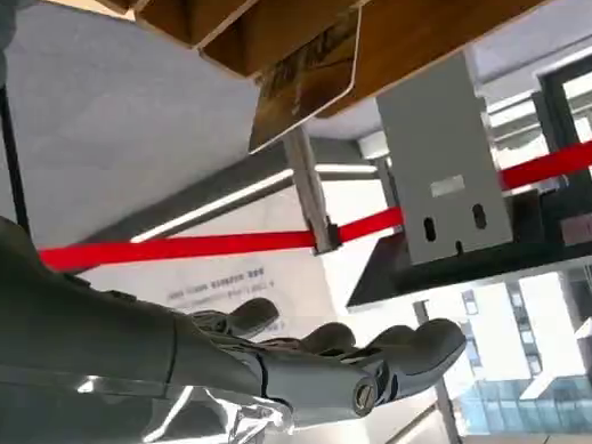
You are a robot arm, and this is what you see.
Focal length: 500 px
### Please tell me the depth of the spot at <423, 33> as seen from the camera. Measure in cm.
17.5

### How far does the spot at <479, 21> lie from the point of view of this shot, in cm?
16.1

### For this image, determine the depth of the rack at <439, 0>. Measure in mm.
171

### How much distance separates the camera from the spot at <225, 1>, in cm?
17.3

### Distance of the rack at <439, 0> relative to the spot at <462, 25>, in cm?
1.4

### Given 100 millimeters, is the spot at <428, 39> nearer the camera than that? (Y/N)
N

